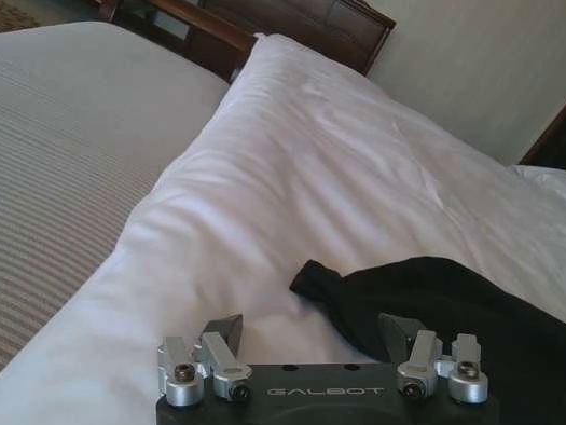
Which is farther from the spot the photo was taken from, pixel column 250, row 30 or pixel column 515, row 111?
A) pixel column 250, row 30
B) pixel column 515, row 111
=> B) pixel column 515, row 111
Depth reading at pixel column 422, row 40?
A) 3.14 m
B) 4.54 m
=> A) 3.14 m
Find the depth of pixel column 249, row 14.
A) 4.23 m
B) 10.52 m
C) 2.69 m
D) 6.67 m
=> C) 2.69 m
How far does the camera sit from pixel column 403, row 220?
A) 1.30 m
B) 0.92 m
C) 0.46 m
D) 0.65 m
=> C) 0.46 m
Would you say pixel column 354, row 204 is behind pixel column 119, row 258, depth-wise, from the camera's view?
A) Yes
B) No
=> A) Yes
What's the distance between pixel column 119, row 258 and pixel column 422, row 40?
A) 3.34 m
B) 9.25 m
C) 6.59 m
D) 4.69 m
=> A) 3.34 m
